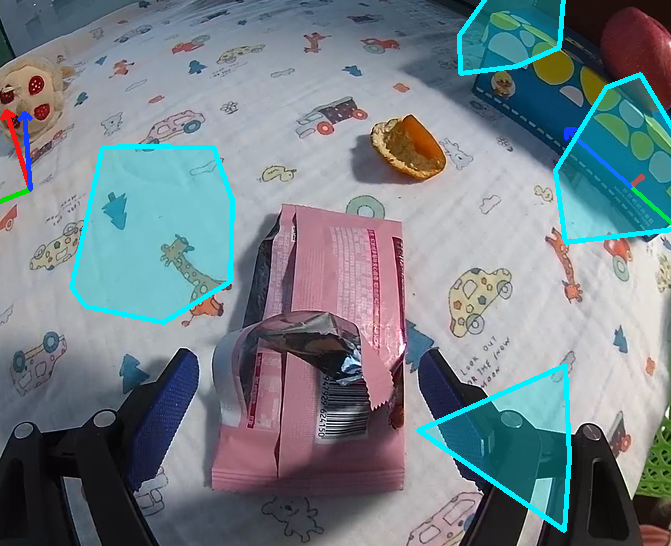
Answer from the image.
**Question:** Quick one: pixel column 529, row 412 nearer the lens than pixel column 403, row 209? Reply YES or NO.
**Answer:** YES.

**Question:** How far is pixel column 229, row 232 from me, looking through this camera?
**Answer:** 15.5 centimeters.

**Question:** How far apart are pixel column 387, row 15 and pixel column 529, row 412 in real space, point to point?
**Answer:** 44.1 centimeters.

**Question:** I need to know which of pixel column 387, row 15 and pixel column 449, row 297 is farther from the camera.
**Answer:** Pixel column 387, row 15.

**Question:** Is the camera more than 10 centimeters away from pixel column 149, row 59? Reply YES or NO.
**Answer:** YES.

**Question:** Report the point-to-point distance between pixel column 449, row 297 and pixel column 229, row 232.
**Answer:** 11.4 centimeters.

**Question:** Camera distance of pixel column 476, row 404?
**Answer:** 8.1 centimeters.

